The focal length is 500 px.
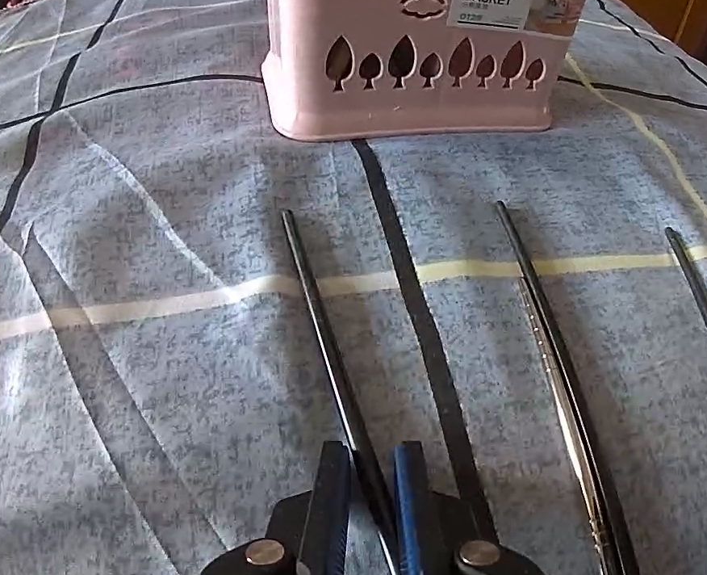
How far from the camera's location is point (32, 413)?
0.126m

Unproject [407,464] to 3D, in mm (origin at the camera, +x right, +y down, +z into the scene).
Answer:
(12, 40, 106)

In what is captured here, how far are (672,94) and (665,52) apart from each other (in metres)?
0.124

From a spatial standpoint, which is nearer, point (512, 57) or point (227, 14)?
point (512, 57)

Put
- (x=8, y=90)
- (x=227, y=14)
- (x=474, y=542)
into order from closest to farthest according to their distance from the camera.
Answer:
(x=474, y=542) → (x=8, y=90) → (x=227, y=14)

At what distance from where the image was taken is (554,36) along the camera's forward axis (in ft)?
0.668

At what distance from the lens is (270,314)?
153 millimetres

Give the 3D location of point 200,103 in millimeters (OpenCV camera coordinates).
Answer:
(-78, -94, 233)

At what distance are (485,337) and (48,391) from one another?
13.9 centimetres

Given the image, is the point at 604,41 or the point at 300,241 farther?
the point at 604,41

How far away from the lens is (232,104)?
0.772 ft

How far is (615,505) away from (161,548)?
0.411 ft

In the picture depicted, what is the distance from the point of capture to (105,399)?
5.17 inches

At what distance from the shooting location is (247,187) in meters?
0.190

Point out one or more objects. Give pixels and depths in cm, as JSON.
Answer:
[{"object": "pink basket", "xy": [420, 27], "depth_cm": 19.1}, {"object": "black chopstick", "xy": [321, 328], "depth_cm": 15.1}, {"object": "blue checked tablecloth", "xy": [98, 213], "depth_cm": 17.9}]

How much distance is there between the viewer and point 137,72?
258mm

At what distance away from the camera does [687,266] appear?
0.594 ft

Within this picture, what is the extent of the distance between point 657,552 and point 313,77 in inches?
8.60
